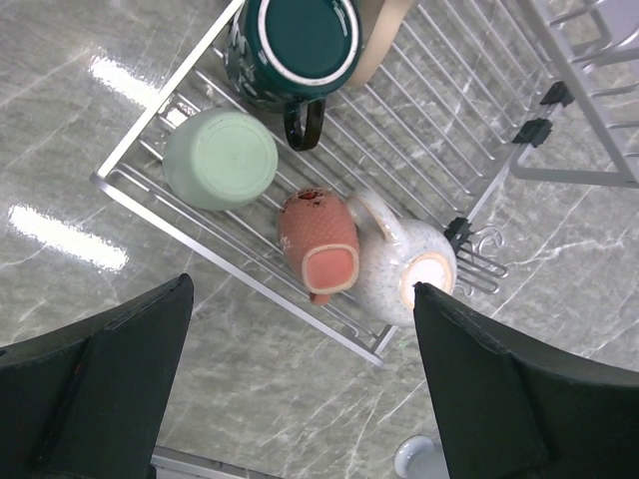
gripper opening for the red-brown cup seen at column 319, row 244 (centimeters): 6.0
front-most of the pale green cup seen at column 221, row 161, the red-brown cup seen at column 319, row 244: pale green cup
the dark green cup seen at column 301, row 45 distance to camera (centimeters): 25.4
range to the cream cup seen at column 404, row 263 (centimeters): 31.5
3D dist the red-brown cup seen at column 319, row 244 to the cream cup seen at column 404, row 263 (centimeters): 7.7
